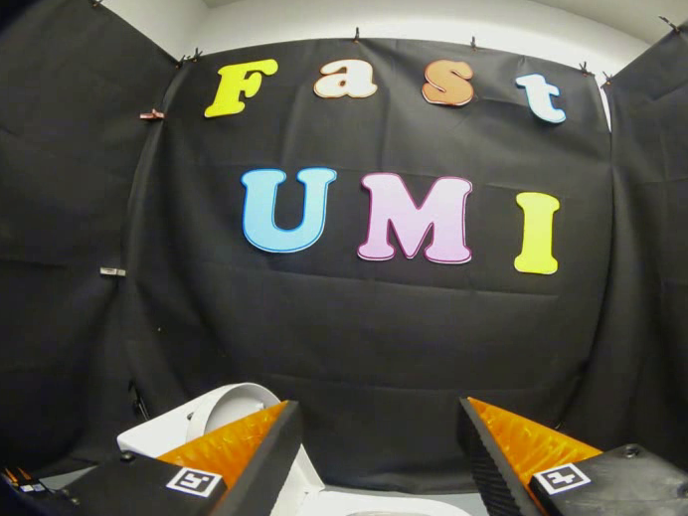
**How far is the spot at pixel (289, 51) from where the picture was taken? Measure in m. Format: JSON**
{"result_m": 1.231}

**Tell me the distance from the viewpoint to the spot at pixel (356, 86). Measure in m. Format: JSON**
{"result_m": 1.138}

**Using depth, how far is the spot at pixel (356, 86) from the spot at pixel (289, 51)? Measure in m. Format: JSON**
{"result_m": 0.471}

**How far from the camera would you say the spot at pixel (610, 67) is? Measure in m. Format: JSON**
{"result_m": 0.977}

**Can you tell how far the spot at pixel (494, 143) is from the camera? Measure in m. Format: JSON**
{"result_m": 1.011}

